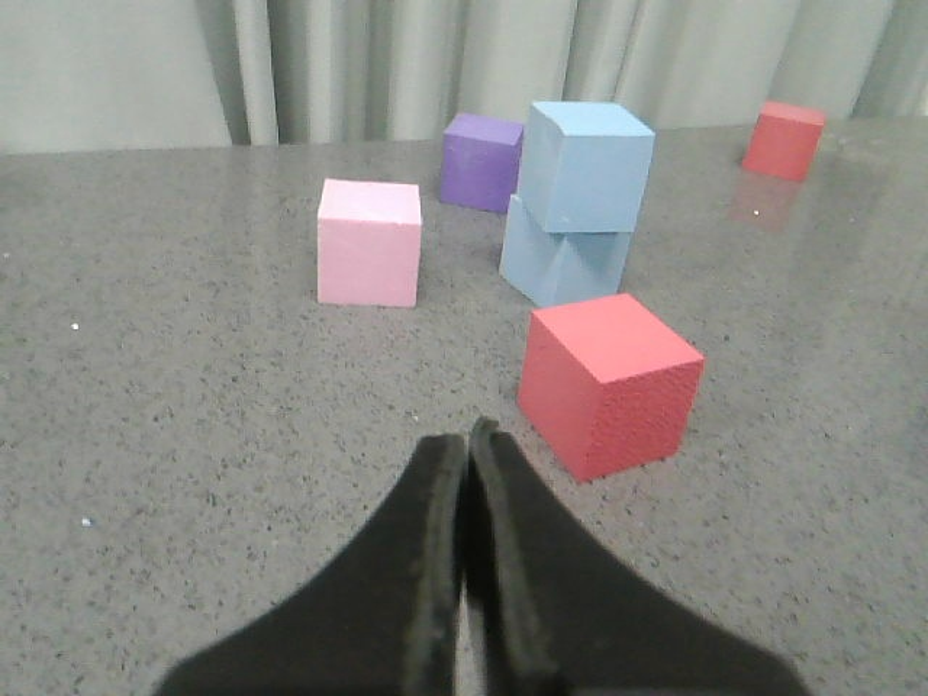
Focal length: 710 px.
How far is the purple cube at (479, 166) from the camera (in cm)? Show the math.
True size ≈ 7.8 cm
Edge pixels: (474, 207), (485, 117)
Size in the image = sqrt((485 - 474)^2 + (207 - 117)^2) = 91 px
Depth = focal length * true size / size in the image = 710 * 7.8 / 91 = 60.9 cm
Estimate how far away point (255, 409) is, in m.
0.36
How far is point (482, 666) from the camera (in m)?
0.09
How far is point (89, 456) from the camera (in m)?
0.33
